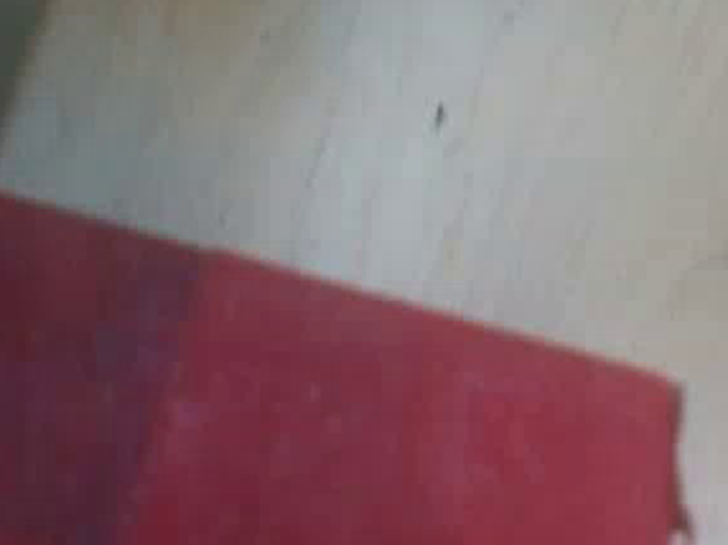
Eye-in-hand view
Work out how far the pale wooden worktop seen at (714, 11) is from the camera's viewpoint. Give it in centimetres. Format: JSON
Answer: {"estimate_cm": 30.5}
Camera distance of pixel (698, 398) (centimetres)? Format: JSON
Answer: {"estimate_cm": 27.8}
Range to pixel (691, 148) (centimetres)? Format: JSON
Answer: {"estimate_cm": 29.5}
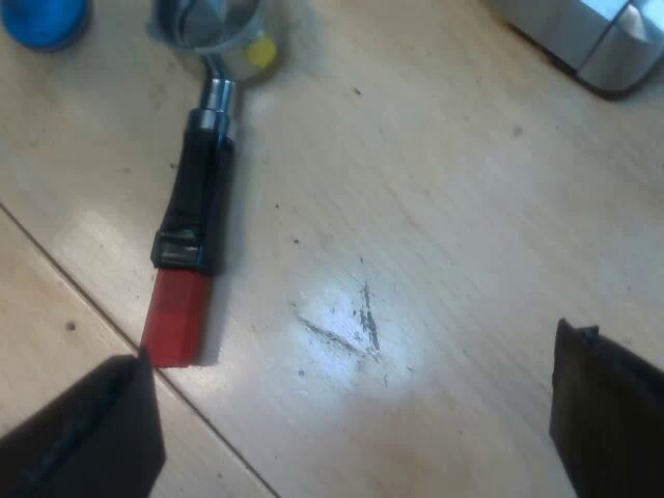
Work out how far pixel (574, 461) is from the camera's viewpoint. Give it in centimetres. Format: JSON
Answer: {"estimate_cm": 10.0}
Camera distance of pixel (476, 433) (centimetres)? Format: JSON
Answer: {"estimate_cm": 29.9}
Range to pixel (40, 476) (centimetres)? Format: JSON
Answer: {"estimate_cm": 6.8}
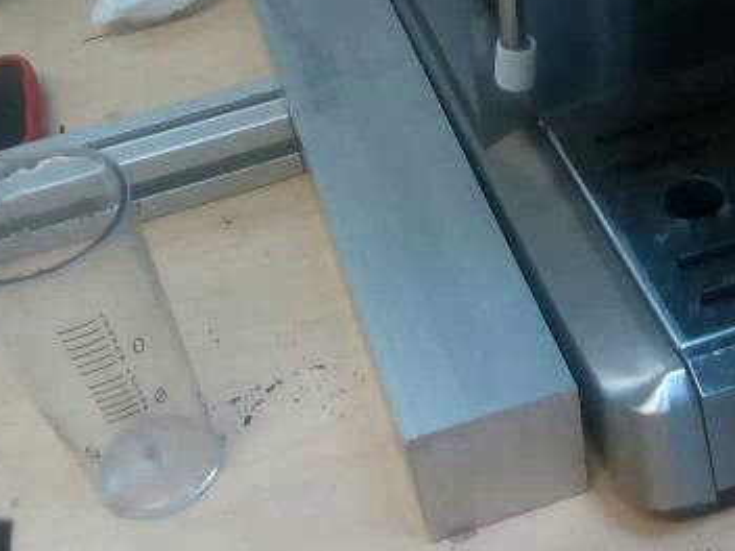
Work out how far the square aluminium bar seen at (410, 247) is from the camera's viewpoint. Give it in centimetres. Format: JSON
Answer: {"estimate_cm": 40.0}
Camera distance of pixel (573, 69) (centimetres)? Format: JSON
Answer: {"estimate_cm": 41.6}
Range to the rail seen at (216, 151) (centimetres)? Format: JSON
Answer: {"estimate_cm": 49.3}
